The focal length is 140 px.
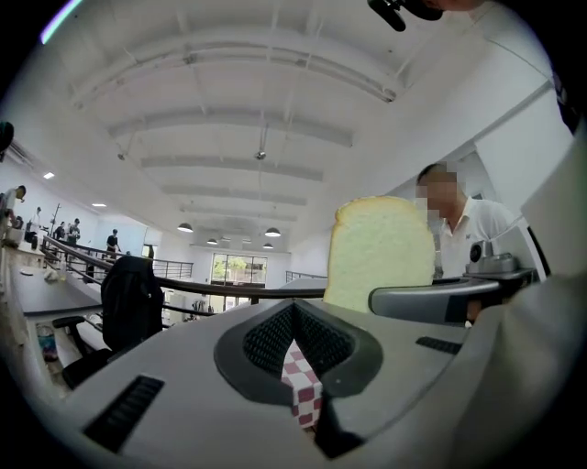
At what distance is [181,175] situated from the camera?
3.296 m

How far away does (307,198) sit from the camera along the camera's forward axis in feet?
15.077

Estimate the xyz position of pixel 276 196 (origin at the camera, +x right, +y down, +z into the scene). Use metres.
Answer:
(-0.527, -1.225, 4.587)

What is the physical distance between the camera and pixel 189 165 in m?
2.898

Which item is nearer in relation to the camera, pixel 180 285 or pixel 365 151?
pixel 180 285

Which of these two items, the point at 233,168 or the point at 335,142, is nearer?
the point at 335,142

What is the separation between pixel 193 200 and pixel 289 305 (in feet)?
19.160

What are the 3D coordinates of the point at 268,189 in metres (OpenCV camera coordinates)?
(-0.742, -1.355, 4.173)

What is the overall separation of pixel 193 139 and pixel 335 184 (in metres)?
3.380

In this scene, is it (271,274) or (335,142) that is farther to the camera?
(271,274)

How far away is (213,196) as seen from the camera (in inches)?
166.53

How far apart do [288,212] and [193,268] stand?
5.558 metres

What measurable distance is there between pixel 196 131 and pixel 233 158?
1.062 metres

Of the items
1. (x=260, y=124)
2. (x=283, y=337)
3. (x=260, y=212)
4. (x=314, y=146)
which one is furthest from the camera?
(x=260, y=212)

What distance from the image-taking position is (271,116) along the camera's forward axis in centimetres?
195.7

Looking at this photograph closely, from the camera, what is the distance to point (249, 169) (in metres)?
3.227

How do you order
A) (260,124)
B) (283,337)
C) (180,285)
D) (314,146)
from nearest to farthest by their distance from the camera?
(283,337), (180,285), (260,124), (314,146)

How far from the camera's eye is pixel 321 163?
3.106 meters

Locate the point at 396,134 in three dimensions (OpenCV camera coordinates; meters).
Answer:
(1.439, -1.357, 1.393)

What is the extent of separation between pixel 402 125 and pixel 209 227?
763.8cm

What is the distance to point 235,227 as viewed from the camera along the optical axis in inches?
251.77

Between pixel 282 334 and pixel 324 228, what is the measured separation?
354.3 cm

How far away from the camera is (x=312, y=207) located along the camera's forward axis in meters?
4.441
